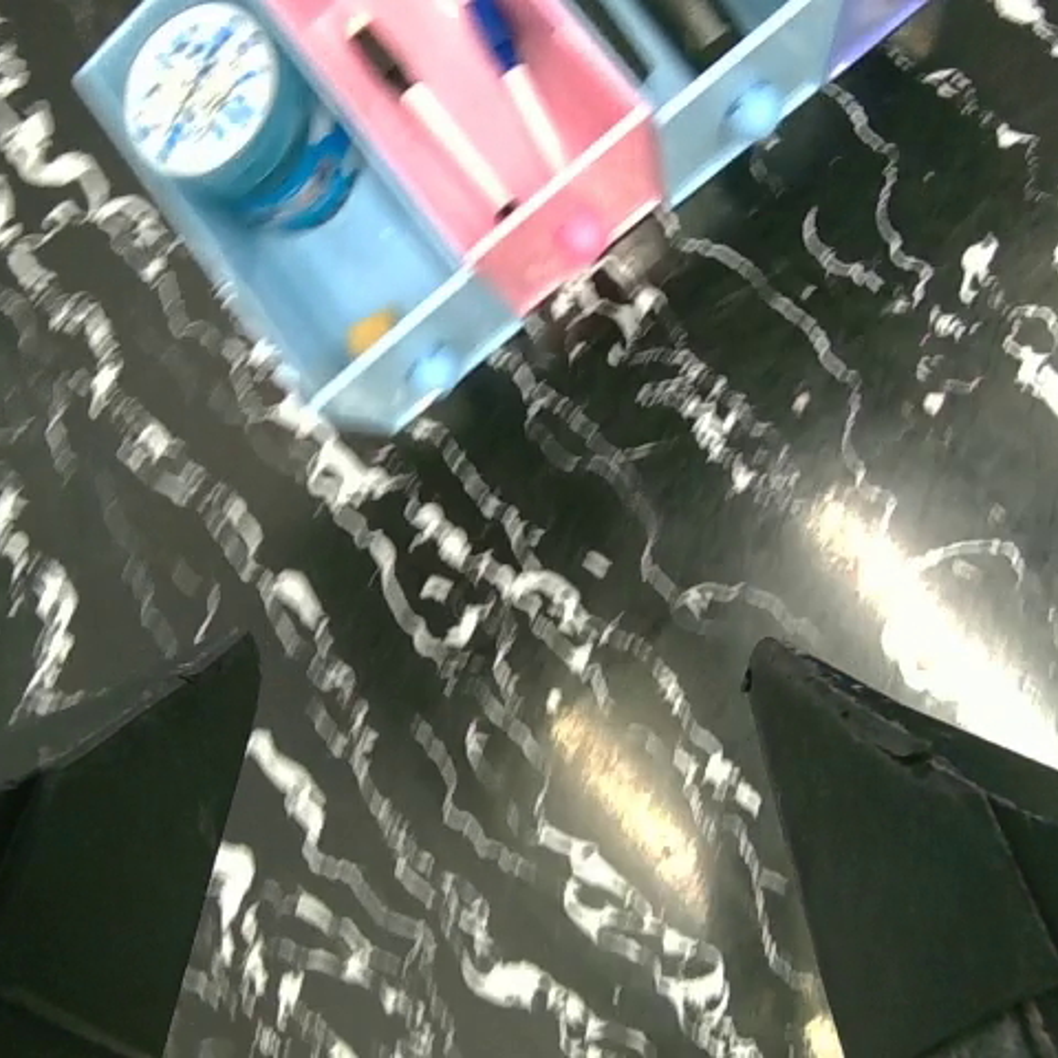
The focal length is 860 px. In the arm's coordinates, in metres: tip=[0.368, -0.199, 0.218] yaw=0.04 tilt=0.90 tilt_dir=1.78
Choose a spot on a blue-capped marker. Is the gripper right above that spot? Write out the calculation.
Blue-capped marker: at (519, 89)
Spot straight below the gripper: (614, 596)
Offset right in the image ≈ -0.039 m
Offset up in the image ≈ 0.209 m
Image right, in the arm's axes = (cos(yaw), sin(yaw)) = (cos(0.04), sin(0.04)) = (0.999, 0.040)
Image up, in the arm's axes = (-sin(yaw), cos(yaw)) = (-0.040, 0.999)
Move = offset right × image right + offset up × image up = -0.039 × (0.999, 0.040) + 0.209 × (-0.040, 0.999) = (-0.047, 0.207) m
Target = tip + move = (0.368, -0.199) + (-0.047, 0.207) = (0.321, 0.008) m
Distance to move = √((-0.047)² + 0.207²) = 0.212 m
Lined up (within 0.02 m)? 0.212 ≥ 0.02, so no
